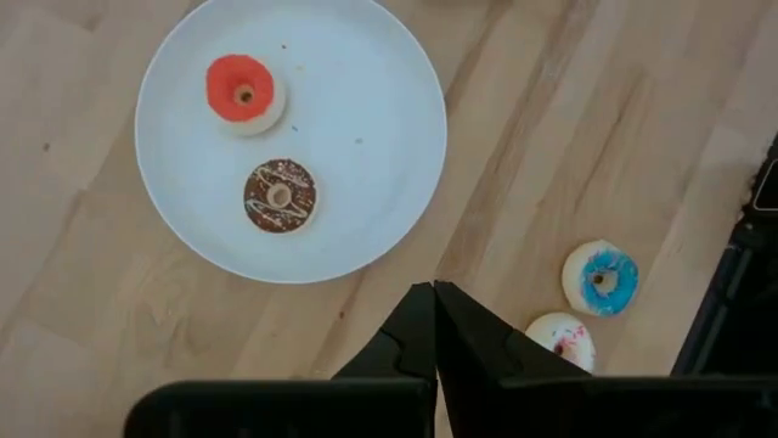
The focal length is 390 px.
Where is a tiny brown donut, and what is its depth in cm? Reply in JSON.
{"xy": [281, 196], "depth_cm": 26.2}
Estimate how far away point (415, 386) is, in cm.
3.5
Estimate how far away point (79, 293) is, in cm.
26.2
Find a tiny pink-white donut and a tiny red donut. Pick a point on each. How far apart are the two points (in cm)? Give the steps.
Tiny pink-white donut: pixel (562, 341), depth ≈ 26.9 cm
Tiny red donut: pixel (246, 93), depth ≈ 25.4 cm
Offset across the image ≈ 26.8 cm
Depth offset = 26.9 - 25.4 = 1.5 cm
Straight-line distance = √(offset across the image² + depth offset²) = √(26.8² + 1.5²) = 26.8 cm
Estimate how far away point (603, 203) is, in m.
0.291
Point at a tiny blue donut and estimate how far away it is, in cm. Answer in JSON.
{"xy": [602, 279], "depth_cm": 27.5}
